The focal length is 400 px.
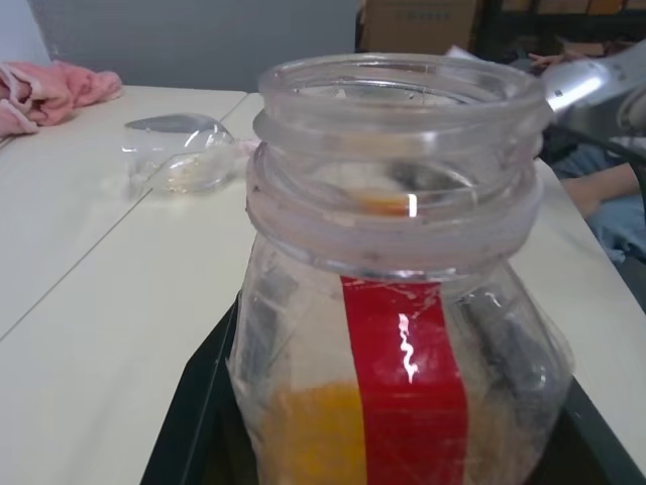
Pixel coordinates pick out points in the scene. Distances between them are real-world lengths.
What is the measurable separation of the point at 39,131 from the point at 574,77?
0.598 metres

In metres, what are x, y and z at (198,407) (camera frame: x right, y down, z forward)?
(-0.019, 0.025, 0.061)

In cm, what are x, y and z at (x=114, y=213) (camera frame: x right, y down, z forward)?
(-18.8, -2.9, 35.5)

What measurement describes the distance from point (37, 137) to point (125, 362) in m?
0.421

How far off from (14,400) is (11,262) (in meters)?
0.139

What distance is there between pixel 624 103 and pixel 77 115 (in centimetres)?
63.9

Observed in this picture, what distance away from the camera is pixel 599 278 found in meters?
0.296

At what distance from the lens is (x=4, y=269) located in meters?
0.293

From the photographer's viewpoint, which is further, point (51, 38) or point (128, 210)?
point (51, 38)

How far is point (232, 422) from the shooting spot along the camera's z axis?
6.3 centimetres

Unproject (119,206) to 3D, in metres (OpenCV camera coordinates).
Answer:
(-0.188, -0.037, 0.364)

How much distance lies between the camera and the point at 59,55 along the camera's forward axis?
736 millimetres

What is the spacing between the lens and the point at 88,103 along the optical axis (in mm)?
589

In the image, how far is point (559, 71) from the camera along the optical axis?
11.37 inches

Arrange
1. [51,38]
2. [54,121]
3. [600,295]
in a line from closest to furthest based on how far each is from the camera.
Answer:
[600,295] → [54,121] → [51,38]

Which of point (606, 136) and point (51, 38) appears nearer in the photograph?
point (606, 136)

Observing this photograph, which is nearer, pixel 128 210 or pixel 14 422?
pixel 14 422

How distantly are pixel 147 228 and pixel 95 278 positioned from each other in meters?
0.065

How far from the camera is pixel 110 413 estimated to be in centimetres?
20.0

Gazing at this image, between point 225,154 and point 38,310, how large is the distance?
0.203 metres

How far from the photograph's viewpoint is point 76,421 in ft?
0.645

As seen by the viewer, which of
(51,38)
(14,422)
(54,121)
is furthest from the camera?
(51,38)

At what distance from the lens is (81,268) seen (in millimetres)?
295
